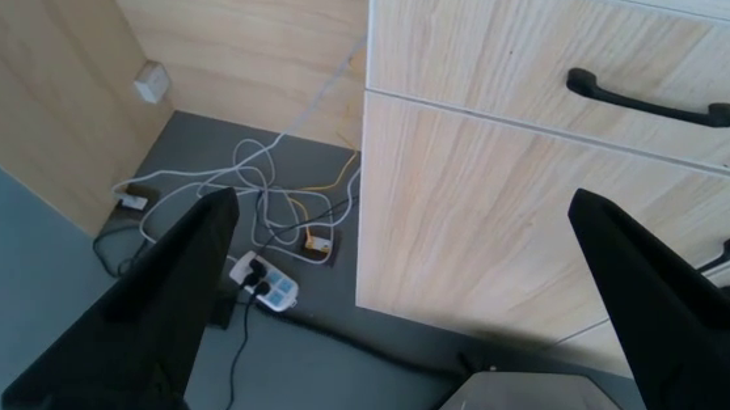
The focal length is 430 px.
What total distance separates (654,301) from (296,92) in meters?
0.99

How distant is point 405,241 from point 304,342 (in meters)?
0.44

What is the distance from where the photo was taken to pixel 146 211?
1042 millimetres

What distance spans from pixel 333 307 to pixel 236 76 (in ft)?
1.91

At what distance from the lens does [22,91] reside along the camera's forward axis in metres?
0.79

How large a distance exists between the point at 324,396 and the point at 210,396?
22.8cm

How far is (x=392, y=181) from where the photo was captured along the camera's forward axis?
1.597ft

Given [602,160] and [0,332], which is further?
[0,332]

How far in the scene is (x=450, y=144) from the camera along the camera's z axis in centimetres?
40.9

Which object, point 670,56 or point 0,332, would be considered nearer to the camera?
point 670,56

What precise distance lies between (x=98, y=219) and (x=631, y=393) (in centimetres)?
124.2

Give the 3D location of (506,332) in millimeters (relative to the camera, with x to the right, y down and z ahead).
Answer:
(280, 251, 836)

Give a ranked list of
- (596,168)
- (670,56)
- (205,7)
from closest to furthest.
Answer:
1. (670,56)
2. (596,168)
3. (205,7)

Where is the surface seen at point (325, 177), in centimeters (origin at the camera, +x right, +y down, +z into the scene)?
(-10.1, -7.1, 110.7)

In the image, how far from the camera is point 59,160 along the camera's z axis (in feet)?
2.90

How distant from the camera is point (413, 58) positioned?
33.5 centimetres

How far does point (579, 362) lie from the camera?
2.868 ft

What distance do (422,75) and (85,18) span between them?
2.748 feet

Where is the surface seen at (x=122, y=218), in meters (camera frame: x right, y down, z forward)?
(-0.577, 0.031, 1.031)

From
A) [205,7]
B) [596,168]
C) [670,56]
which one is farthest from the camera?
[205,7]

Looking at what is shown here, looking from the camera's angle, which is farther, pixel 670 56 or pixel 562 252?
pixel 562 252

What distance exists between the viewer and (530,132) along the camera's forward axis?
14.48 inches

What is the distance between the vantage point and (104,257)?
0.98m
